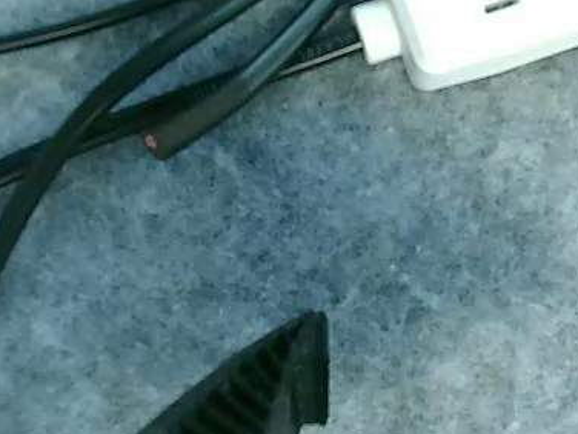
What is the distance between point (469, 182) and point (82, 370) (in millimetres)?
86

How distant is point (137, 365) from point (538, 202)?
0.289 feet

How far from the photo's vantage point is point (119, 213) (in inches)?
5.68

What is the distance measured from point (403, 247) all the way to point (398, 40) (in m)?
0.042

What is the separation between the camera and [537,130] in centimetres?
14.4

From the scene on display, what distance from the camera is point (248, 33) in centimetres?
14.7

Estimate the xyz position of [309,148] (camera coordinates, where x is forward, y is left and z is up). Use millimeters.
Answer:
(144, -4, 14)

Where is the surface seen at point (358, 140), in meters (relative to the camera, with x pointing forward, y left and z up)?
(0.144, -0.015, 0.016)

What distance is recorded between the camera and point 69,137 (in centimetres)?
13.9

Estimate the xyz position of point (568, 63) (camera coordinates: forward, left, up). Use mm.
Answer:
(145, -61, 34)

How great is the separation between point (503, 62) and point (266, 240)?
59 mm

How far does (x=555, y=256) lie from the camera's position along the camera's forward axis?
0.141m

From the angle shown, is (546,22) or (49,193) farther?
(49,193)

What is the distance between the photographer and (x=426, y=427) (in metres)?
0.139

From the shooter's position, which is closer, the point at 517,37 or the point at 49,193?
the point at 517,37

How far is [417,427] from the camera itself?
13.9 cm

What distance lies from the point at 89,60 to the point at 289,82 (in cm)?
4.0

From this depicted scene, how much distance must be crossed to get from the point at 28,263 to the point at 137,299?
2.2cm

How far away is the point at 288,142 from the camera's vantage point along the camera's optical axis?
0.145m

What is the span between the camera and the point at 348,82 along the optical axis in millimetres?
146
